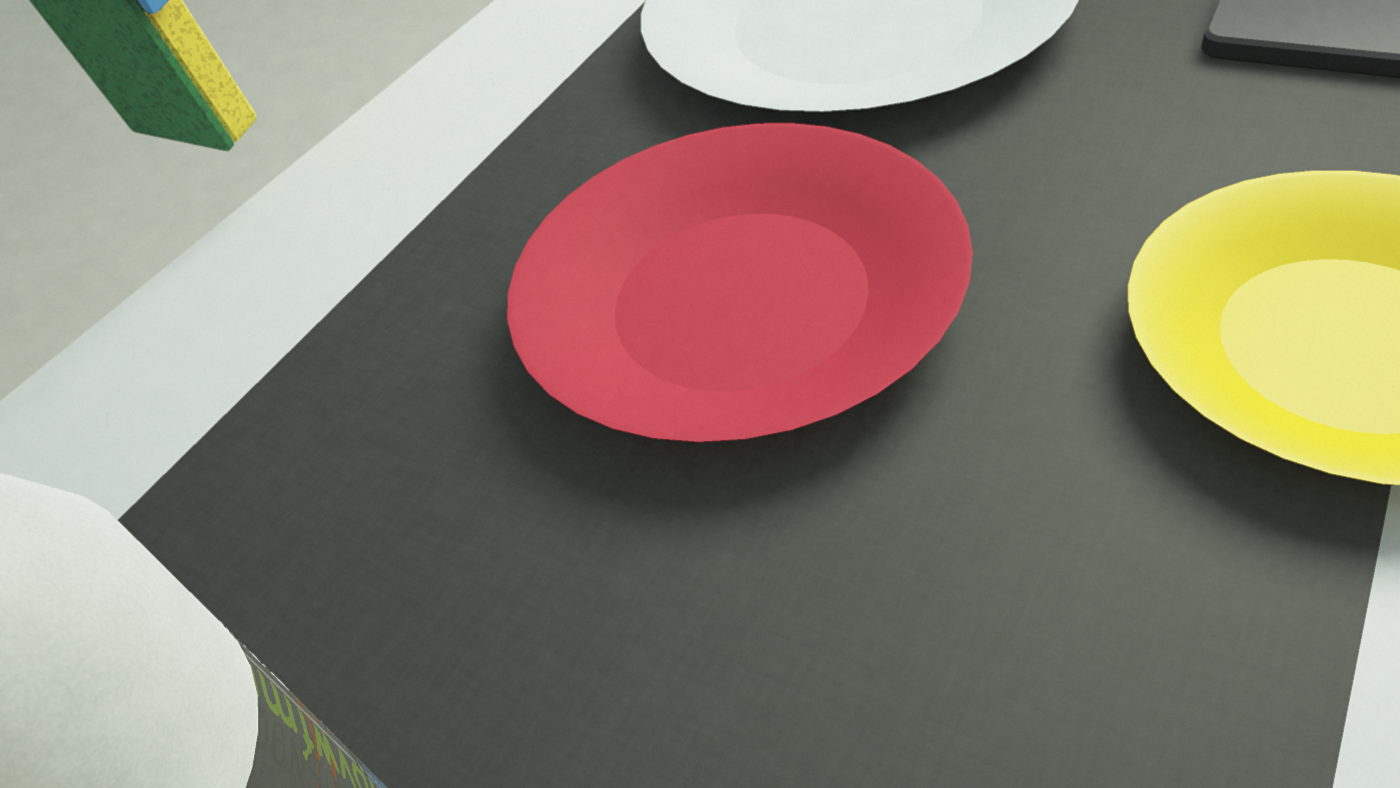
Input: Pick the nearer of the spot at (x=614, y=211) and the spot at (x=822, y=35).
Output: The spot at (x=614, y=211)
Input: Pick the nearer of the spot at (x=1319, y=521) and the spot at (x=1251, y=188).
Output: The spot at (x=1319, y=521)
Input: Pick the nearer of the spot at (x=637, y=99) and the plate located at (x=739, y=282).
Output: The plate located at (x=739, y=282)
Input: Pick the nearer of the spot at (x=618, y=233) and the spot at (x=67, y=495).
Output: The spot at (x=67, y=495)
